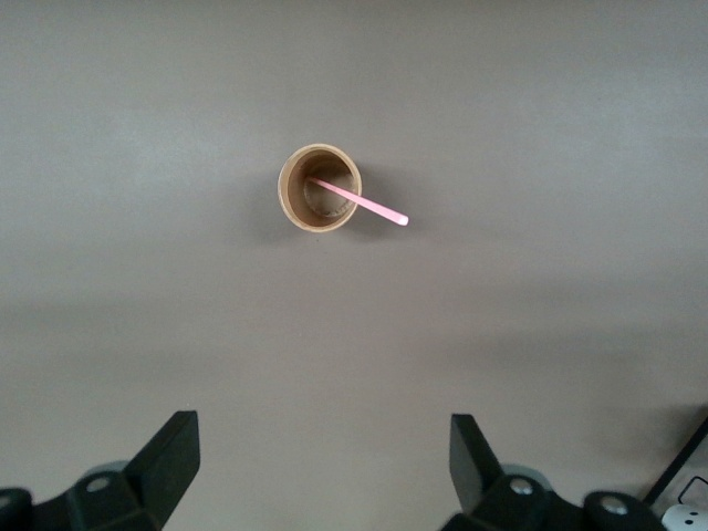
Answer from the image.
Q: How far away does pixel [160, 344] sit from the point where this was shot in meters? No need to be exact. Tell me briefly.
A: About 0.57 m.
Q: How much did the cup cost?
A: Can't tell from the photo
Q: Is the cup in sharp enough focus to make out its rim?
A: Yes, its rim is clear
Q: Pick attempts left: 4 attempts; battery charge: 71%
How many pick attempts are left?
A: There are 4 attempts left.
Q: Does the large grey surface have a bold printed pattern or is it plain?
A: It's plain
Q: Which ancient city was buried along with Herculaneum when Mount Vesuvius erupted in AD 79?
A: The Roman city of Pompeii was buried in that eruption.
